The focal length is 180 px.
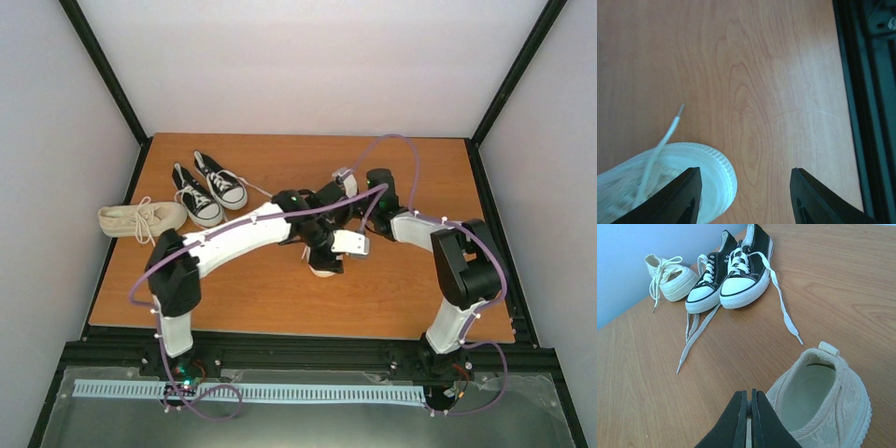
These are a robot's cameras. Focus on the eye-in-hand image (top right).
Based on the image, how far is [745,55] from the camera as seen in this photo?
0.802 feet

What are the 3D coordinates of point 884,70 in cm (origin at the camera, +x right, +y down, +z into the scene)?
(18.4, -5.6, 23.8)

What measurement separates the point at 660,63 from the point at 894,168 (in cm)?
33.6

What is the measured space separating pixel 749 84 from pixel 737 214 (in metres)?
0.17

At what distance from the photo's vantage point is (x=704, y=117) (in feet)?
0.79

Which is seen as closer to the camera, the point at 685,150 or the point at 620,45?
the point at 685,150

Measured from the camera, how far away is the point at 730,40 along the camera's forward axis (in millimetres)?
246

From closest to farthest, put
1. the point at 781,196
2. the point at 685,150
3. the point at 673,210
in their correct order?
the point at 673,210
the point at 685,150
the point at 781,196

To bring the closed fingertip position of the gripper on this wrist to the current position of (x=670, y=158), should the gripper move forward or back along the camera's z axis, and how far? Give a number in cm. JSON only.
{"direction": "forward", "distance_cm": 10.0}

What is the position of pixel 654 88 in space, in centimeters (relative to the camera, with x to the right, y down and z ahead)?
(-12.1, -3.3, 24.3)

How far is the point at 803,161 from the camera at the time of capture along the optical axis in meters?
0.24

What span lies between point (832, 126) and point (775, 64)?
0.363 ft

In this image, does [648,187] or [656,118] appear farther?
[656,118]

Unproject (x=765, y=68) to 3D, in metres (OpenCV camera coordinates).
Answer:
(0.027, -0.060, 0.243)

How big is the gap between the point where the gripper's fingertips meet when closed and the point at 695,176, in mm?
27

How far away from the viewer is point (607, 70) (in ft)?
0.80

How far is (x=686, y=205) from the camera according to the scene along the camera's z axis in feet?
0.24

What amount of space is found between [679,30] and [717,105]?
0.380ft

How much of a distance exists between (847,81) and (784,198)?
0.18m

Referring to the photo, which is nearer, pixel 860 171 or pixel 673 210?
pixel 673 210

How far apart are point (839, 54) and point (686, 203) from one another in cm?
25.6

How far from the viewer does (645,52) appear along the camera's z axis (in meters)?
0.25

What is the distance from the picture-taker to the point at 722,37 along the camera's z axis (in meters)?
0.25

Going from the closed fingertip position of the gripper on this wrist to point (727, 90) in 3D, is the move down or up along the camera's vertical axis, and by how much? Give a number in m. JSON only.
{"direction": "up", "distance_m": 0.064}

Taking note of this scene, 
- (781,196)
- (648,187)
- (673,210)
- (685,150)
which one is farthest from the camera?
(781,196)

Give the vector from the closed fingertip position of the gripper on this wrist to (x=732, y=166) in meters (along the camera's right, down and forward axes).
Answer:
(-0.016, 0.030, 0.124)

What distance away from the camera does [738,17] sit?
9.76 inches
